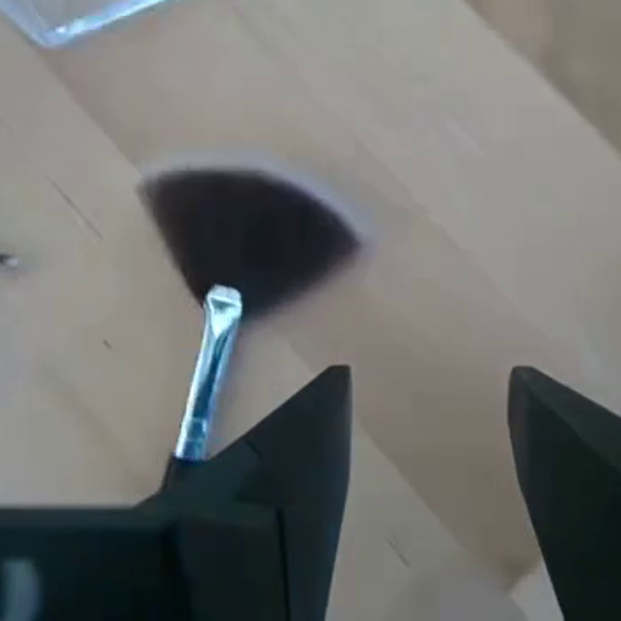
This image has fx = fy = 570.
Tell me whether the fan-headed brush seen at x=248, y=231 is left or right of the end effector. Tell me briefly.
Left for the fan-headed brush seen at x=248, y=231.
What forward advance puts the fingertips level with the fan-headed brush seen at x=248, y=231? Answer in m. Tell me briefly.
About 0.045 m, forward only.
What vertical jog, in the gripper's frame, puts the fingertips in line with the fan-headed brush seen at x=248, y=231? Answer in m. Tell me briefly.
Looks like 0.023 m up.
